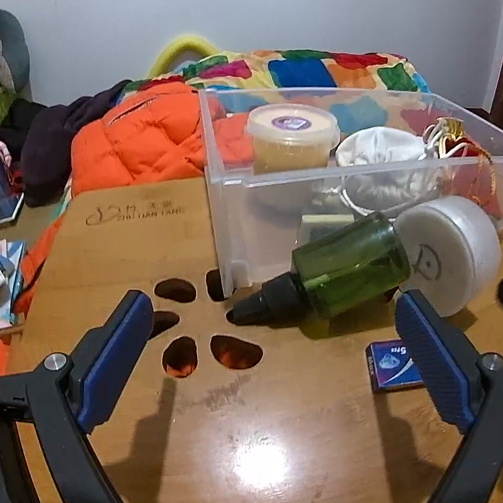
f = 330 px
Edge to edge, the green bottle spans 1.5 inches.
The scene depth at the green bottle is 5.9 inches.
Comparing the white drawstring pouch seen at (388, 193) and the orange jacket seen at (146, 139), the more distant object is the orange jacket.
As the crow flies, the green bottle seen at (353, 265) to the orange jacket seen at (146, 139) is 11.7 inches.
